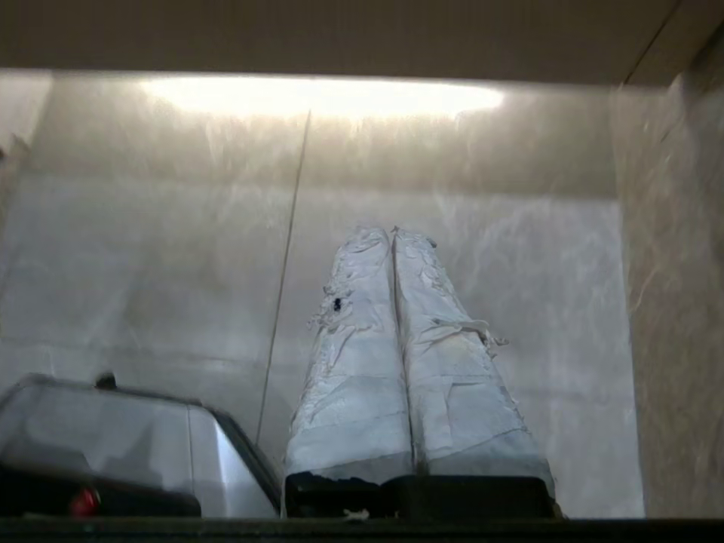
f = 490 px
**What's the distance to the surface at column 174, row 481 from the camera position?**
50.8 cm.

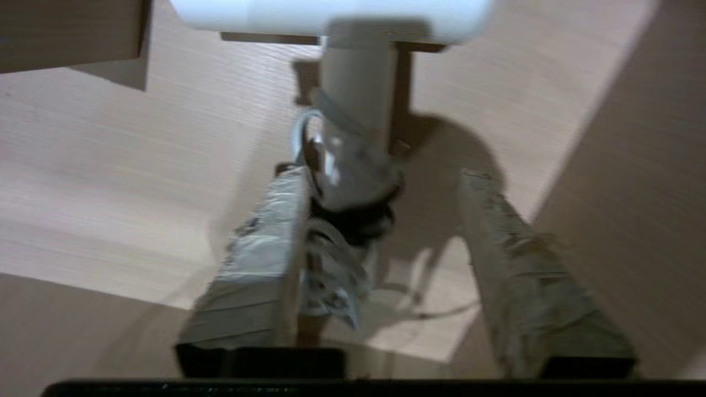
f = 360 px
**What's the distance to the surface at column 17, row 81 from the camera position?**
18.2 cm.

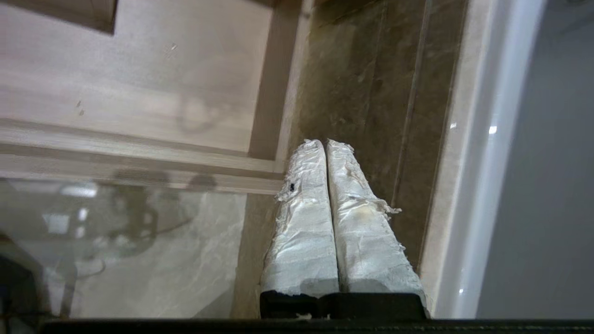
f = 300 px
**What's the distance to the surface at column 192, row 227 from the camera position?**
79.9 cm.

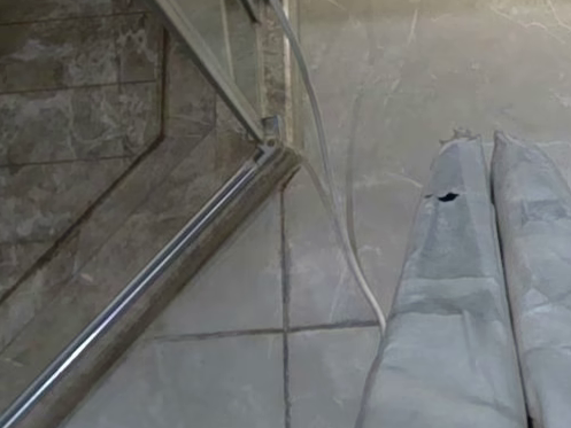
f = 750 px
**What's the distance to the surface at column 68, row 169 from the camera position?**
78.2 cm.

